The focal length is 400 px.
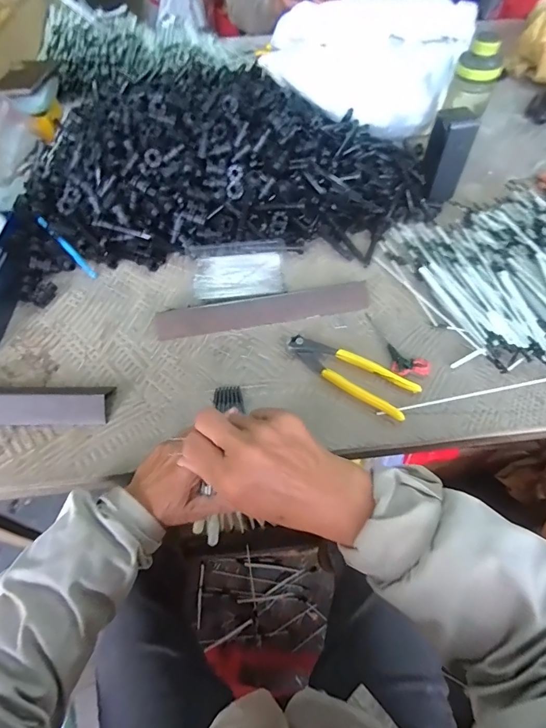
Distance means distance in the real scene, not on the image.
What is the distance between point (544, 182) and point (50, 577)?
35.75 inches

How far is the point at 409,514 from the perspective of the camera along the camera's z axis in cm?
26.1

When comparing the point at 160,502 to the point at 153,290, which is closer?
the point at 160,502

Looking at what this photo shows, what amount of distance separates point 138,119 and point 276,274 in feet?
1.043

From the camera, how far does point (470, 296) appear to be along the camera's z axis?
1.764ft

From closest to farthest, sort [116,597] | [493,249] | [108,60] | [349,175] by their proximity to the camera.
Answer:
[116,597] → [493,249] → [349,175] → [108,60]

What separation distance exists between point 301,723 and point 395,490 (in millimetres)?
287

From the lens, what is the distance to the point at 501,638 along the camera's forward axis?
0.822 ft

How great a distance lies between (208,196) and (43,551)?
1.725 ft

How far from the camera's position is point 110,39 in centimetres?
93.2

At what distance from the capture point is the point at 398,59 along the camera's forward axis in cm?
72.5

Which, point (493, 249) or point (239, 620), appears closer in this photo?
point (493, 249)

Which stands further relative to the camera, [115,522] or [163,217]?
[163,217]

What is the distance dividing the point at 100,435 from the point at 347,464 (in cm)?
30.1

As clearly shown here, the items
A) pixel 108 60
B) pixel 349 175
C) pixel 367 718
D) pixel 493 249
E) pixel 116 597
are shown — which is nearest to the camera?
pixel 116 597

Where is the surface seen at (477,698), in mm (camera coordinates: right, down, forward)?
(130, 212, 256)

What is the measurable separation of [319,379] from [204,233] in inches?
11.90

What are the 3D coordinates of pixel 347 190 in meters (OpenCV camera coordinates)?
(0.119, -0.279, 0.648)

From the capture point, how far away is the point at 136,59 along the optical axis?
0.951 meters

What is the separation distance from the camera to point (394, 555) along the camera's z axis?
0.258 metres

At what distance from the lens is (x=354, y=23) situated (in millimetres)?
724

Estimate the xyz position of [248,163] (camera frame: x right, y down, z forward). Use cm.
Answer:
(-4.0, -32.5, 65.3)

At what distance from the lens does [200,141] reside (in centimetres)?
63.4
